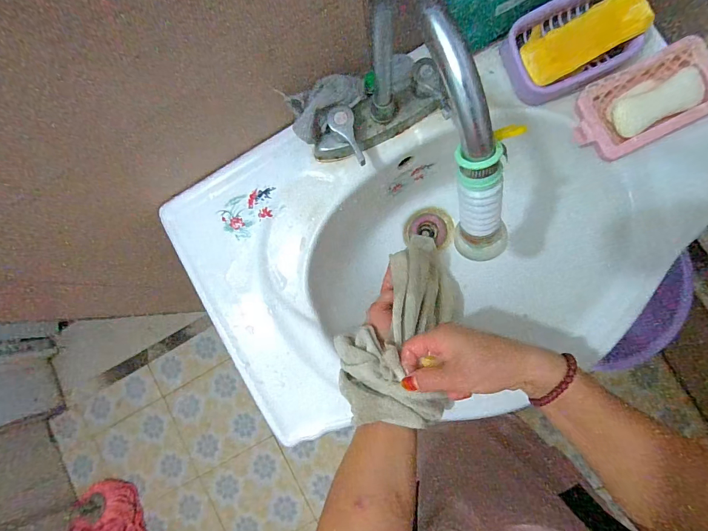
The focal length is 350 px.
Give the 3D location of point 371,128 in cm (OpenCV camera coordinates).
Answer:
(1.9, -15.5, 39.8)

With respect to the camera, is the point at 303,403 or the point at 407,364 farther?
the point at 303,403

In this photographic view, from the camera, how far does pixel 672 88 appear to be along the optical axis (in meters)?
0.369

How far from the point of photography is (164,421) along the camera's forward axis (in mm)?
1184

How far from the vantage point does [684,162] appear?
38.2 centimetres

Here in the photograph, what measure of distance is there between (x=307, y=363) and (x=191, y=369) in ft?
3.173

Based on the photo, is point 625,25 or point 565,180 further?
point 565,180

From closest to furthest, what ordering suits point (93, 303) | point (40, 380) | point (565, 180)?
point (565, 180), point (40, 380), point (93, 303)

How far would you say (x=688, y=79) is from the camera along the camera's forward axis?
0.365 meters

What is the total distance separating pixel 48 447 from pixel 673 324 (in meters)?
1.735

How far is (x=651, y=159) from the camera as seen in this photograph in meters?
0.389

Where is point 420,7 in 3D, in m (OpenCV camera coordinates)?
(0.063, -0.243, 0.334)

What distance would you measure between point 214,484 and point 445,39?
1375 mm

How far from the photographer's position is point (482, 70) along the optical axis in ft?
1.356

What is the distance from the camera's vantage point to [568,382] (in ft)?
0.905

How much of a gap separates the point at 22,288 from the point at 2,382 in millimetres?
272

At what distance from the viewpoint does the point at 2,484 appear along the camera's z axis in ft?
3.282

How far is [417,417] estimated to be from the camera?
0.352 meters

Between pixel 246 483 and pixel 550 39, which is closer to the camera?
pixel 550 39

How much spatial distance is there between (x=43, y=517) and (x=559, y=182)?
1628 millimetres

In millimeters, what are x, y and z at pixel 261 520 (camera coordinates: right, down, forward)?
(-293, 809, 1122)

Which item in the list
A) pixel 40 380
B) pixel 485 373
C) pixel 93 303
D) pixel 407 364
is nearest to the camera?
pixel 485 373

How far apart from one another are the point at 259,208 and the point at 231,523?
116.5 centimetres
